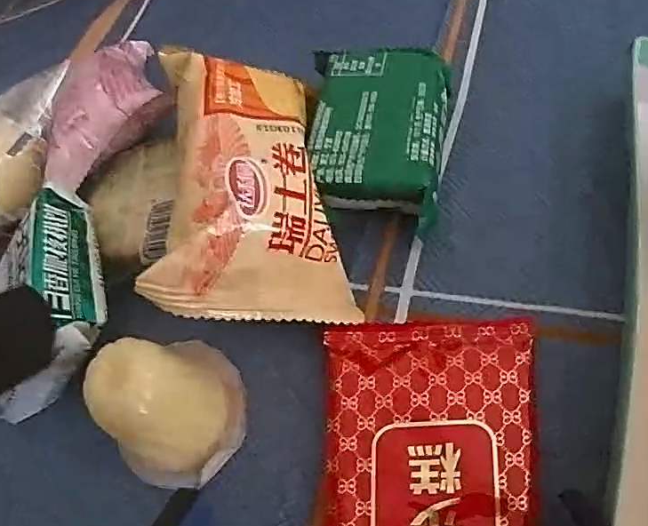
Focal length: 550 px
### Find which of point <617, 367> and point <282, 385> lies farther from the camera.
Point <282, 385>.

### Find which of point <189, 209> and point <21, 85> lies farther from the camera.
Point <21, 85>.

### At what distance from the camera does point <634, 69> appear? I need it in millimetres.
About 154 millimeters.

